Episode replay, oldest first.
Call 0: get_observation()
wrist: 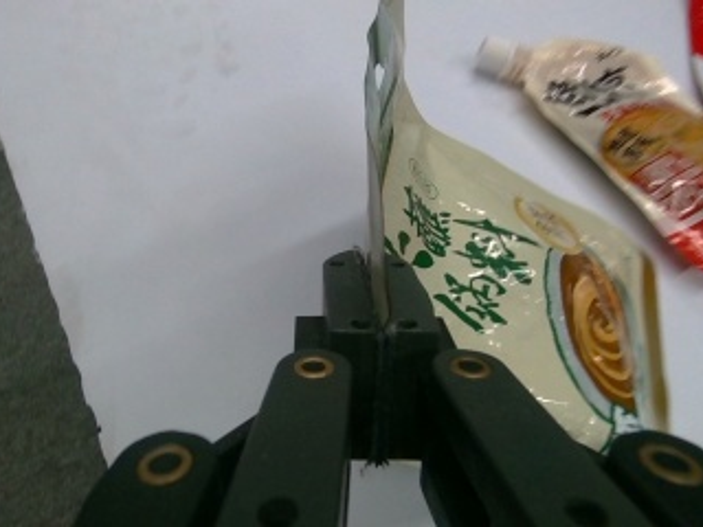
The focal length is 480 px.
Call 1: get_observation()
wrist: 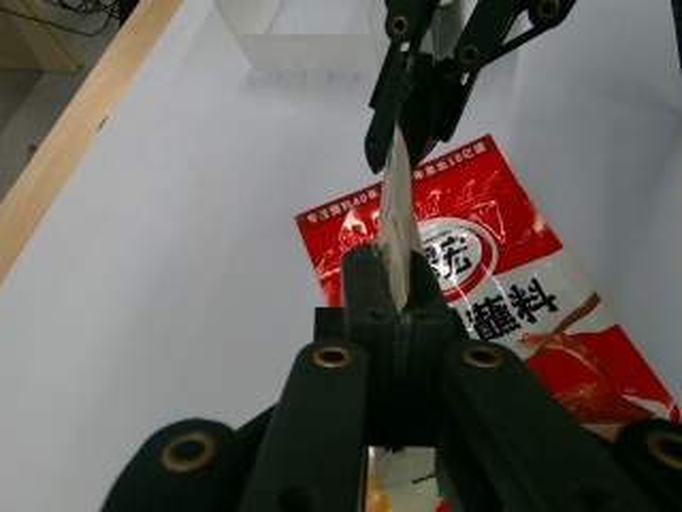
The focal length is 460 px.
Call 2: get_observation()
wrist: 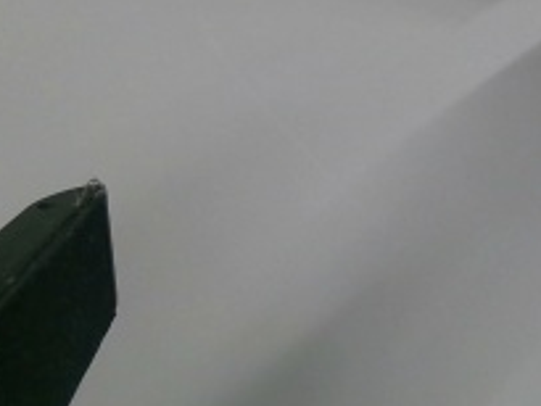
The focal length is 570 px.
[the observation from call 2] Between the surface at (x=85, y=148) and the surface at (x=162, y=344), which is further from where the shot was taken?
The surface at (x=85, y=148).
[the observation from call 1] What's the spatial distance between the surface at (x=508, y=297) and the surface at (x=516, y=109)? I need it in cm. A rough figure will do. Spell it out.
Sixteen centimetres.
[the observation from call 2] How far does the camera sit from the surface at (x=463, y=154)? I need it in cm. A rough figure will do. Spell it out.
Nineteen centimetres.
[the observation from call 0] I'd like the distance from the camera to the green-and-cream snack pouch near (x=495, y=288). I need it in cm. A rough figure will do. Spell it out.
Eighteen centimetres.
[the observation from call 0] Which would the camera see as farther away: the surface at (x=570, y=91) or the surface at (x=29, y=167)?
The surface at (x=570, y=91).
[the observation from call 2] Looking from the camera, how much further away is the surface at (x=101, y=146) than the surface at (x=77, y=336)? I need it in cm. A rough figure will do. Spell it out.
Twelve centimetres.
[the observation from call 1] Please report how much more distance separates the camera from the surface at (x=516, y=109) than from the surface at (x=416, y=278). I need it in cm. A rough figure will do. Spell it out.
Twenty-six centimetres.
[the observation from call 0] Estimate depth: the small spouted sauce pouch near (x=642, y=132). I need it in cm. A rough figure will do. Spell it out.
Twenty-four centimetres.
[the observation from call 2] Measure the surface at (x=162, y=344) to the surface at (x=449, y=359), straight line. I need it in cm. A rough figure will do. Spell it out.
Eight centimetres.
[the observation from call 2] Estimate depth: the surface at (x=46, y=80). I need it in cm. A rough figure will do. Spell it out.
Twenty-three centimetres.
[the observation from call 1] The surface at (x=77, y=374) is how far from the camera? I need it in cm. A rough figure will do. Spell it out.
Thirty-three centimetres.
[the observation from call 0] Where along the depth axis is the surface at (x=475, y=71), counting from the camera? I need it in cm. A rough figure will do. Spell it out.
Twenty-eight centimetres.
